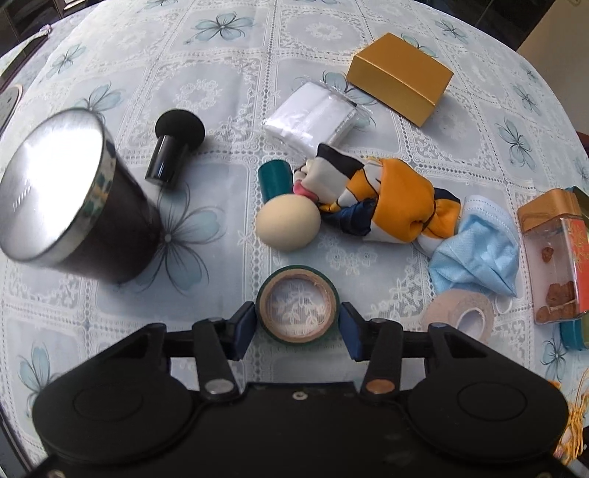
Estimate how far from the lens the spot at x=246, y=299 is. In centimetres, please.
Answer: 17.3
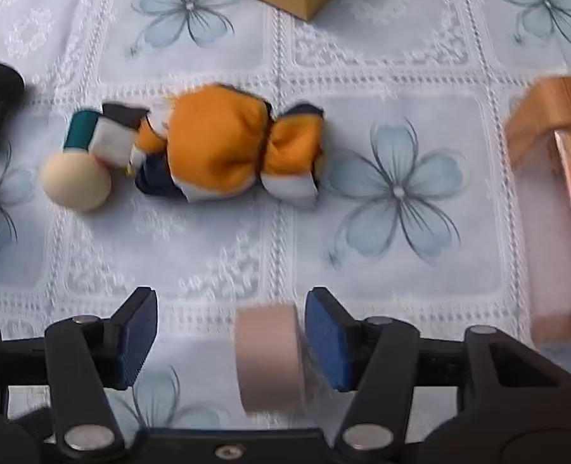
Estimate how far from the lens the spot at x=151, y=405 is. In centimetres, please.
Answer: 23.3
